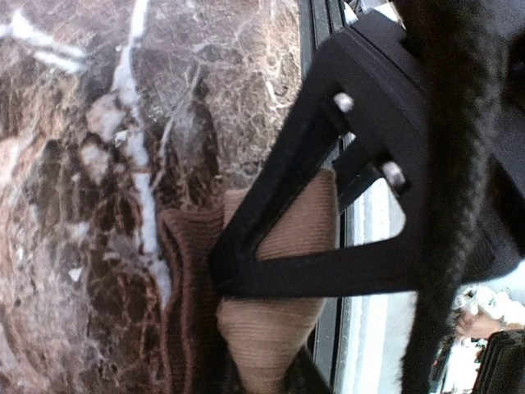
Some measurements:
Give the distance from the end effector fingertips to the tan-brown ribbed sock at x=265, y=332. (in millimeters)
26 millimeters.
